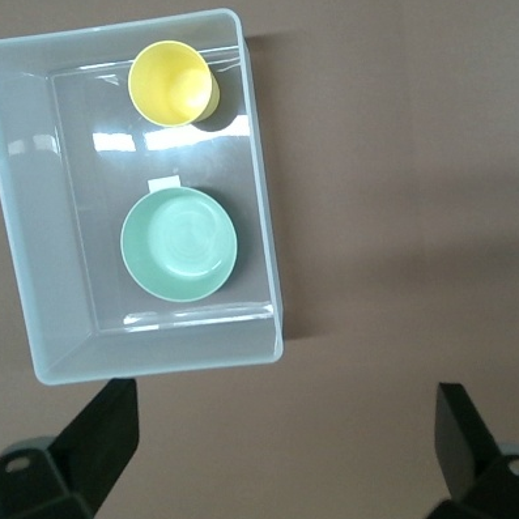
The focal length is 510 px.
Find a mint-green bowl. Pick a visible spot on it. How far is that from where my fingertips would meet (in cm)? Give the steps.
Where the fingertips would meet: pixel (288, 411), depth: about 16.4 cm
Mint-green bowl: pixel (178, 233), depth: about 56.1 cm
Forward = object depth - fingertip depth = 56.1 - 16.4 = 39.7 cm
Right of the fingertips: about -14.7 cm
Down from the fingertips: about -4.7 cm
Distance = sqrt(forward^2 + right^2 + down^2) = sqrt(39.7^2 + (-14.7)^2 + (-4.7)^2) = 42.6 cm
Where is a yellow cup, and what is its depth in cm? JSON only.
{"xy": [173, 84], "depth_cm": 53.8}
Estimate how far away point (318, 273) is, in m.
0.565
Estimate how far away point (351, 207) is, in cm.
55.4
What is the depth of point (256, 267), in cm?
56.7
